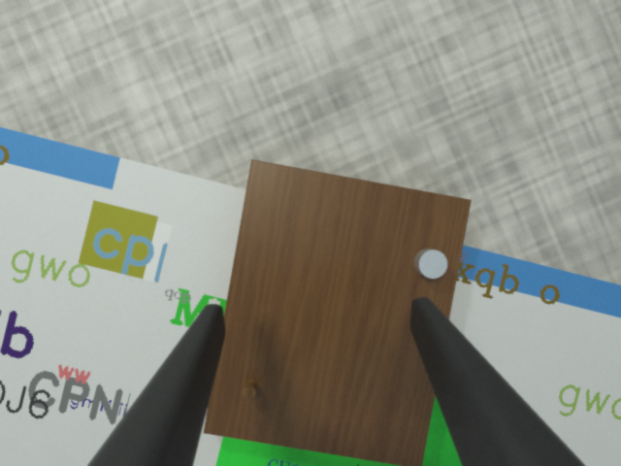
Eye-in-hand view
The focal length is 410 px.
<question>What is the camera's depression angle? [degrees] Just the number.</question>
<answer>88</answer>
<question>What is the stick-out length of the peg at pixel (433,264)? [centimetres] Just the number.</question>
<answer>1.0</answer>
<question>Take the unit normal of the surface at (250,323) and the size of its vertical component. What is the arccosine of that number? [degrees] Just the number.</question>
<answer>0</answer>
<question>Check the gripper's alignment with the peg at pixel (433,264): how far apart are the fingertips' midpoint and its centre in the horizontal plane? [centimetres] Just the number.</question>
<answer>6.6</answer>
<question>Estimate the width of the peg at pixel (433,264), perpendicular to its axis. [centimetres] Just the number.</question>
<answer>1.5</answer>
